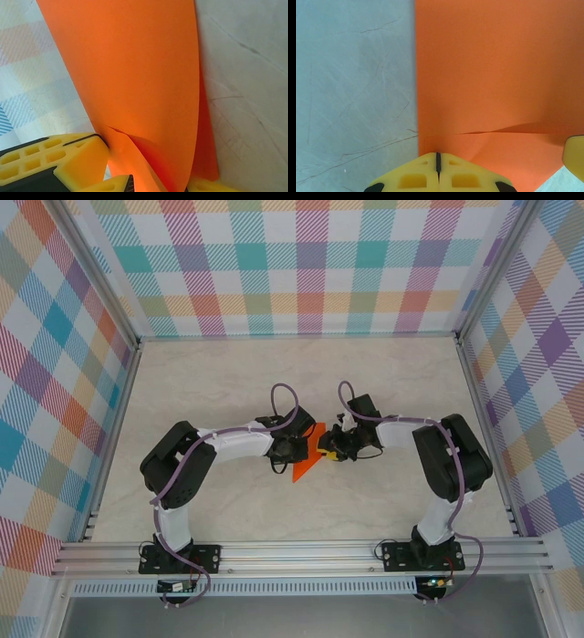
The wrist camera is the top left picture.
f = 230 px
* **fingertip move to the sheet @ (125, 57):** 0.012 m left, 0.046 m up, 0.024 m forward
